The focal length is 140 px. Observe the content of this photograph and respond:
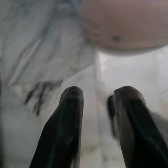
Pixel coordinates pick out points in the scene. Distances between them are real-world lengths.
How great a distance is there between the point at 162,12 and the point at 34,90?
580 mm

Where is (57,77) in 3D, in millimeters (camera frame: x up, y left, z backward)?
(28, 122, -655)

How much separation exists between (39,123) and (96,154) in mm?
300

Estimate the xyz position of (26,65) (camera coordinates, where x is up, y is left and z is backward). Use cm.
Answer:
(8.9, 27.5, -68.1)

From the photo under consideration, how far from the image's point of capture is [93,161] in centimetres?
64.0

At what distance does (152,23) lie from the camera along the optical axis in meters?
0.389

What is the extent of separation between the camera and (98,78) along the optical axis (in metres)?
0.630

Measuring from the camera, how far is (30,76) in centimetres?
67.6

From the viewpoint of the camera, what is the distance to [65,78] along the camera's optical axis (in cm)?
64.9

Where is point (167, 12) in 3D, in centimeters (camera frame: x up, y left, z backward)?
(18.4, -21.6, -35.6)

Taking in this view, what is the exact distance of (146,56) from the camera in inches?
23.65

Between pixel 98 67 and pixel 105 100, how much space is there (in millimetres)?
151

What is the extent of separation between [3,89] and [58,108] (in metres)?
0.739

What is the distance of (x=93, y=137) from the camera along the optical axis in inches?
25.06

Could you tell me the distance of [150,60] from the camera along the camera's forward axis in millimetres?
599

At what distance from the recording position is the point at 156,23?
15.28 inches

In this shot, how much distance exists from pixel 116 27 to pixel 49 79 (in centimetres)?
38.0

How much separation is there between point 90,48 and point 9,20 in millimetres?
479
